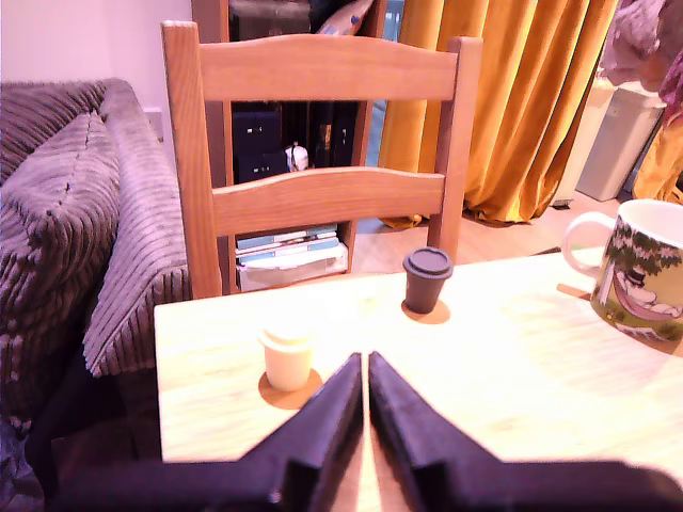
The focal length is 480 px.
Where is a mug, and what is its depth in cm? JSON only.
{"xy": [636, 298], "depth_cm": 34.7}
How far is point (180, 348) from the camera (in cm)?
30.8
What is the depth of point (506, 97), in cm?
171.1
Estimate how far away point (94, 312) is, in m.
0.677
